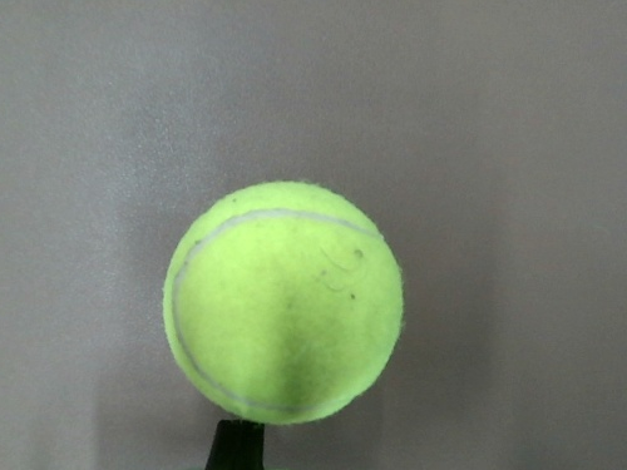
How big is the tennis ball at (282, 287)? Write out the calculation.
Actual span ≈ 6.3 cm
Edges: (282, 182), (282, 423)
Span in the image = 423 − 182 = 241 px
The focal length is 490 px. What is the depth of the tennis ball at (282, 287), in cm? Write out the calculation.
Distance from the camera = focal length × actual span / span in the image = 490 × 6.3 / 241 = 12.8 cm
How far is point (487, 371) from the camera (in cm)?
16.2
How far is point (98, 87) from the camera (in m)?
0.15
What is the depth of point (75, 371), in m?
0.16
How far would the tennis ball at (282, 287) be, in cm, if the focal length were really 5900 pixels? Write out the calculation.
Distance from the camera = focal length × actual span / span in the image = 5900 × 6.3 / 241 = 154.2 cm
